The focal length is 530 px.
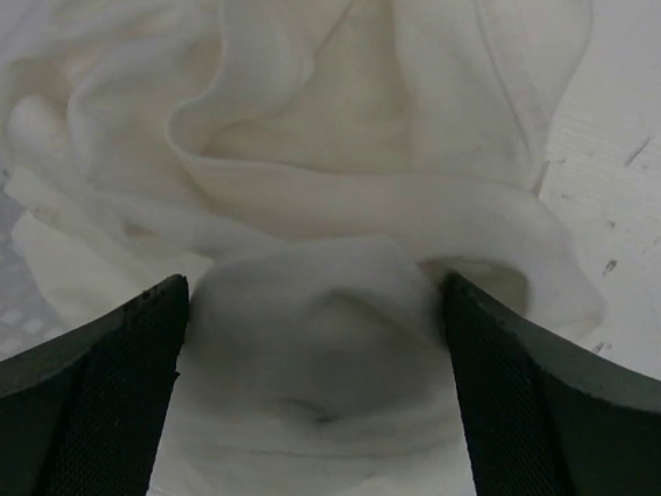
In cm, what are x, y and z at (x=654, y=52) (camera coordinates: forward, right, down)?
(22.5, 14.2, -8.5)

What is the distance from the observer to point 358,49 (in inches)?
6.54

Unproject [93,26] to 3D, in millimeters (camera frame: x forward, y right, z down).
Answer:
(153, -69, -65)

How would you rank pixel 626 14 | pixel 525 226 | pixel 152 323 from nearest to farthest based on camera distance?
pixel 152 323, pixel 525 226, pixel 626 14

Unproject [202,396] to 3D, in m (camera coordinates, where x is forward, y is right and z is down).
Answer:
(0.157, -0.037, 0.043)

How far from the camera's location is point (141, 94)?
15.4 centimetres

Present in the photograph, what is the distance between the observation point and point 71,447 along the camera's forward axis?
8.5 cm

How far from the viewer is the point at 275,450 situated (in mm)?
163

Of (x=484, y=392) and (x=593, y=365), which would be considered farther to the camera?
(x=484, y=392)

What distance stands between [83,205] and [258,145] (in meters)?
0.07

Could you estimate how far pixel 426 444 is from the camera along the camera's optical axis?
6.30 inches

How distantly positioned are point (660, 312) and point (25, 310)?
0.956 feet

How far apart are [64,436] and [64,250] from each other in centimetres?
15.0

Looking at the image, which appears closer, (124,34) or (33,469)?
(33,469)

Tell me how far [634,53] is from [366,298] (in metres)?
0.18

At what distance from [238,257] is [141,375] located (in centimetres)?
4.2

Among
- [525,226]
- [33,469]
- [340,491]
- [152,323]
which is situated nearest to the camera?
[33,469]

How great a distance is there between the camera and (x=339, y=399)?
0.15m

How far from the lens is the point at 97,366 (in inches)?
3.68

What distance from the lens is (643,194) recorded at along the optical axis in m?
0.24

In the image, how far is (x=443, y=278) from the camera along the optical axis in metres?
0.15

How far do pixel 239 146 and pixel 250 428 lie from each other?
0.278ft
